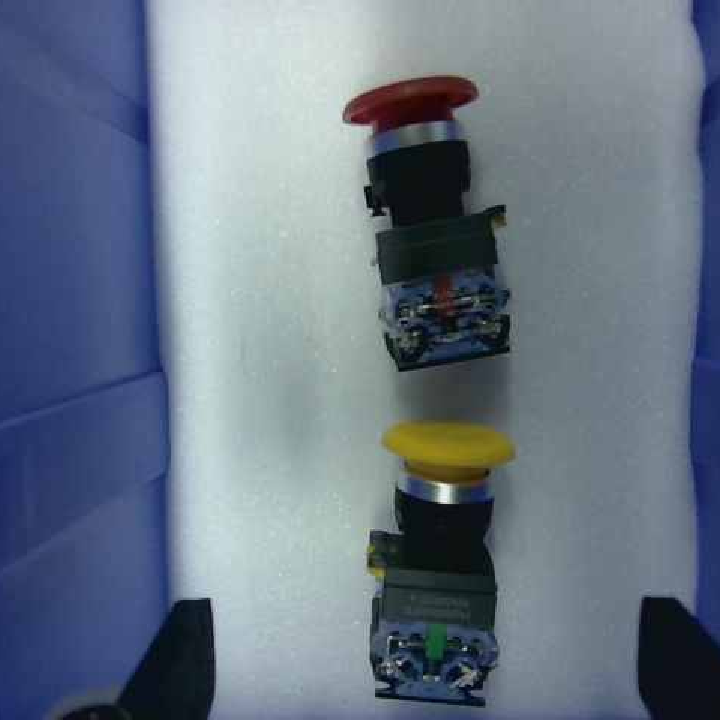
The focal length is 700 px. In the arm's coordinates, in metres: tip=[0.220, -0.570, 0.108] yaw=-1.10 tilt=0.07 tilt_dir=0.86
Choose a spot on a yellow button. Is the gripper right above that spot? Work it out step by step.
Yellow button: pixel (443, 443)
Spot straight below the gripper: (427, 556)
Error right in the picture ≈ 0.006 m
Error up in the picture ≈ 0.033 m
Picture right, in the arm's axes = (cos(yaw), sin(yaw)) = (cos(-1.10), sin(-1.10)) = (0.454, -0.891)
Picture up, in the arm's axes = (-sin(yaw), cos(yaw)) = (0.891, 0.454)
Move = error right · picture right + error up · picture up = 0.006 · (0.454, -0.891) + 0.033 · (0.891, 0.454) = (0.032, 0.010) m
Goal = tip + move = (0.220, -0.570) + (0.032, 0.010) = (0.252, -0.560) m
Distance to move = √(0.032² + 0.010²) = 0.034 m
Lined up (within 0.02 m)? 0.034 ≥ 0.02, so no
